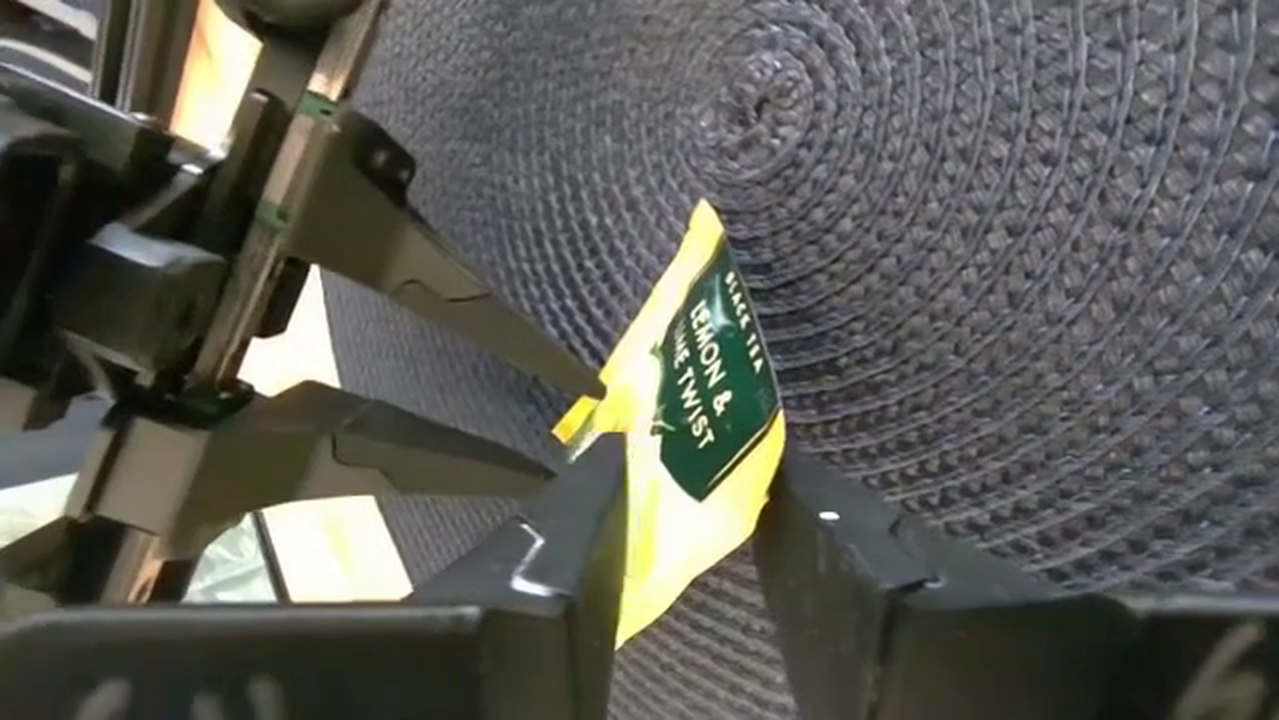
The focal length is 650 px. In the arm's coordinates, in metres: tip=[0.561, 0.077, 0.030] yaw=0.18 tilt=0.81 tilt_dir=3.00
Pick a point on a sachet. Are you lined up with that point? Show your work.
Sachet: at (700, 401)
Where the gripper would land if lowered straight down: (697, 466)
Gap right in the image ≈ 0.002 m
Gap up in the image ≈ 0.012 m
Image right, in the arm's axes = (cos(yaw), sin(yaw)) = (cos(0.18), sin(0.18)) = (0.984, 0.179)
Image up, in the arm's axes = (-sin(yaw), cos(yaw)) = (-0.179, 0.984)
Move = gap right × image right + gap up × image up = 0.002 × (0.984, 0.179) + 0.012 × (-0.179, 0.984) = (0.000, 0.012) m
Goal = tip + move = (0.561, 0.077) + (0.000, 0.012) = (0.561, 0.089) m
Distance to move = √(0.000² + 0.012²) = 0.012 m
Lined up (within 0.02 m)? 0.012 < 0.02, so yes
